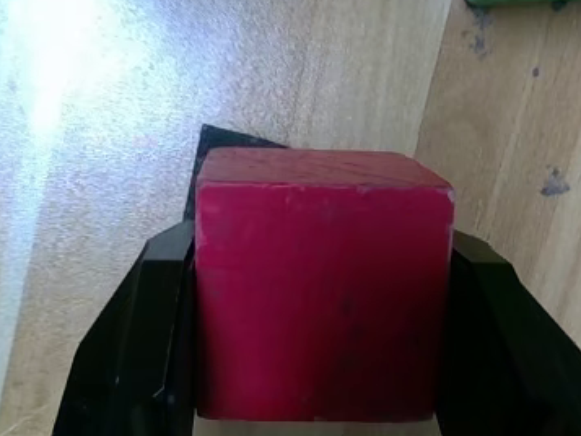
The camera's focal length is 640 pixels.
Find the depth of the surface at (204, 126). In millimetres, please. 146 mm
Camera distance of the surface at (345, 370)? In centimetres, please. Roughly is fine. 11 cm
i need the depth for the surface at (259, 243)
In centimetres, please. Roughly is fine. 11 cm
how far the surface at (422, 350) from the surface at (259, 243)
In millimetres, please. 33 mm
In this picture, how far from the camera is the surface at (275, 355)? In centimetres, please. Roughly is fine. 11 cm
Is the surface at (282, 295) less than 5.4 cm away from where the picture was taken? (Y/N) N
